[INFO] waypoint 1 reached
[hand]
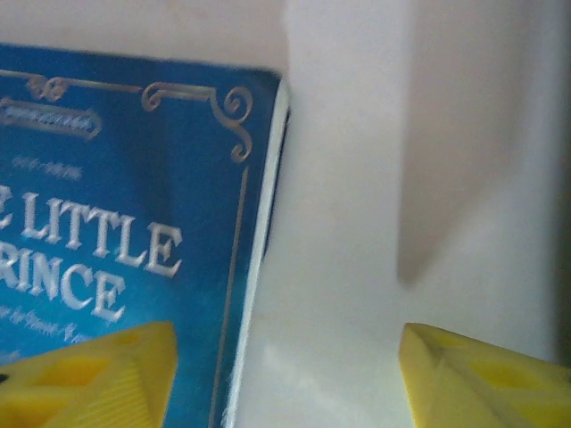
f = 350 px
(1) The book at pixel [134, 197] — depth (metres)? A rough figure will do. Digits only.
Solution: 0.10
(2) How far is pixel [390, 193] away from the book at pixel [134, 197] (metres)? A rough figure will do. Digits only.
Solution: 0.07
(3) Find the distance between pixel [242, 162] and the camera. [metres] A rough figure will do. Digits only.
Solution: 0.09
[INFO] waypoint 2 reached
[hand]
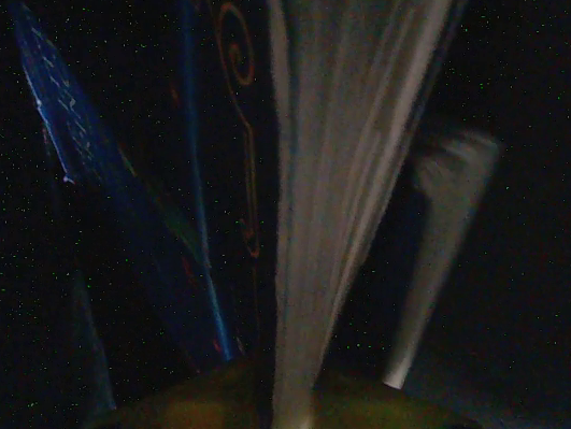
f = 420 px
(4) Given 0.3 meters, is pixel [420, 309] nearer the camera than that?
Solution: Yes
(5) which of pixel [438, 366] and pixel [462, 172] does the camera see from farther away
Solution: pixel [438, 366]
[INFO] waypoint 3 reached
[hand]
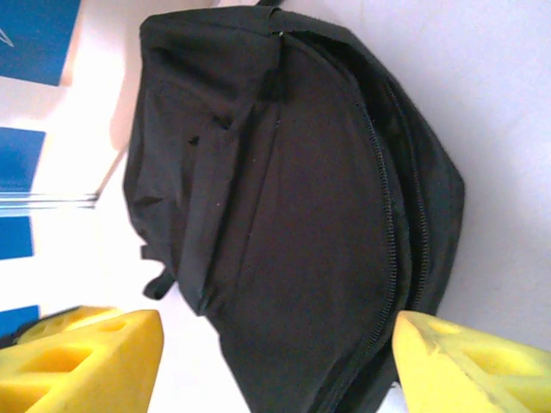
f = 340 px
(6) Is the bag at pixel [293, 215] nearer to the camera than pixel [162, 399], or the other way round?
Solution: bag at pixel [293, 215]
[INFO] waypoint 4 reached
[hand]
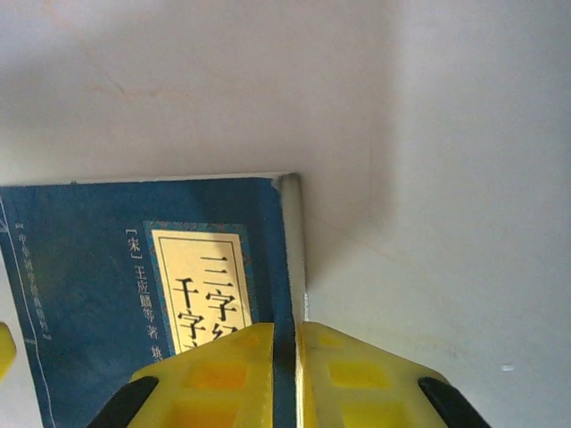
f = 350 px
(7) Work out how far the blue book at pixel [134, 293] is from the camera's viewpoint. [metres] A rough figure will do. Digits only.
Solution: 0.11
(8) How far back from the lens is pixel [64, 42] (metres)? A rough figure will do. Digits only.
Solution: 0.11
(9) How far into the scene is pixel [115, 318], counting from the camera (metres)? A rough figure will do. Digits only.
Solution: 0.12
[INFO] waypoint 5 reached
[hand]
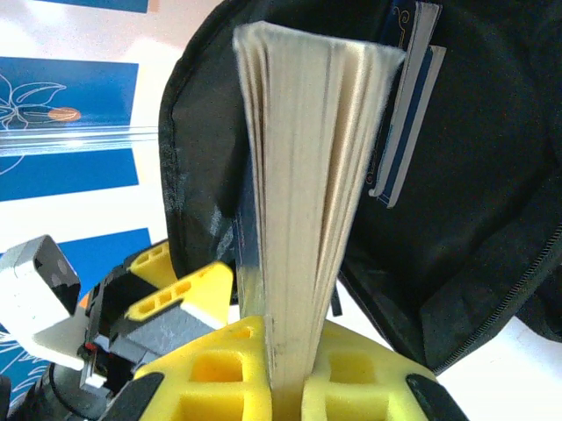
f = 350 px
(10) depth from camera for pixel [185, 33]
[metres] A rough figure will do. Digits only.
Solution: 0.58
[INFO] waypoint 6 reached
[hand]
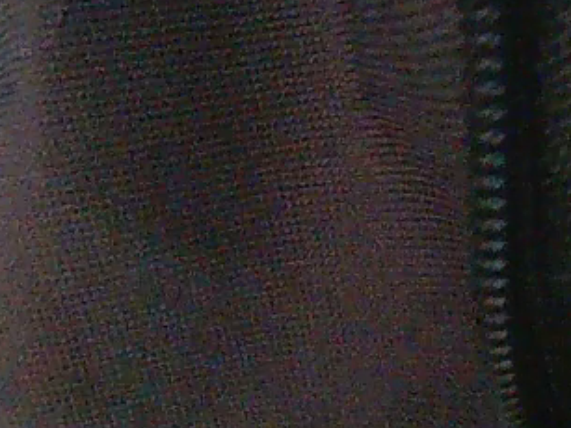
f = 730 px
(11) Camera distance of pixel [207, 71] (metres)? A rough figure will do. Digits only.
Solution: 0.10
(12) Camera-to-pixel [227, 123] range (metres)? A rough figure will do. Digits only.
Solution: 0.11
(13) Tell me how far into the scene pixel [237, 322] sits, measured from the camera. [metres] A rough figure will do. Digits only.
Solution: 0.11
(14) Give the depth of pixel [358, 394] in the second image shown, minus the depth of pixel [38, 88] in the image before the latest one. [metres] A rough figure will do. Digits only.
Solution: -0.54
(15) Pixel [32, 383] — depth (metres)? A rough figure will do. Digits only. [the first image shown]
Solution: 0.06
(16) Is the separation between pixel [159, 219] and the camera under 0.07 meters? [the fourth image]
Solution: No
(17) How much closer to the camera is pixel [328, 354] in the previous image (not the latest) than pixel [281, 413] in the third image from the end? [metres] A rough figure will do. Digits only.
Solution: 0.03
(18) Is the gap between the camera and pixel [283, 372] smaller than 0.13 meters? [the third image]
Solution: No
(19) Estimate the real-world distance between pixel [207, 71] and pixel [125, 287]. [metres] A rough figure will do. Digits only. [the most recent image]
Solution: 0.04
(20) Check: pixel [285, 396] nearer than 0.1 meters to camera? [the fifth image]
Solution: Yes
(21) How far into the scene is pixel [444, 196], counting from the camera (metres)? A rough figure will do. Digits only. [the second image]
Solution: 0.10
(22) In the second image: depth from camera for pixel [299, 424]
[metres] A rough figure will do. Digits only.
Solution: 0.09
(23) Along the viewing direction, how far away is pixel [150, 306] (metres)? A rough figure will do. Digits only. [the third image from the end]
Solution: 0.11
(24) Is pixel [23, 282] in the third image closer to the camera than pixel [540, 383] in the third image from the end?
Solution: No
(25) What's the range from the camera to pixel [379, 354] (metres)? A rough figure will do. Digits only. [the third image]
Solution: 0.18
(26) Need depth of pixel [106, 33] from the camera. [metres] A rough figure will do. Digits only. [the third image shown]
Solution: 0.45
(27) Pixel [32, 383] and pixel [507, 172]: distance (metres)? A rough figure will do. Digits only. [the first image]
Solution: 0.11
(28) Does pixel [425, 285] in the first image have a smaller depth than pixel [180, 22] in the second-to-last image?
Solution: Yes
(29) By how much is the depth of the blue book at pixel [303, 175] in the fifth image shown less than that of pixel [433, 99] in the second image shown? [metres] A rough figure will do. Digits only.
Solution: 0.04
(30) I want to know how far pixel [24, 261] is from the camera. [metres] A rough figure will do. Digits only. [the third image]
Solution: 0.74
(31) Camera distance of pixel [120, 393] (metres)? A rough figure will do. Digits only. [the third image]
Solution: 0.07
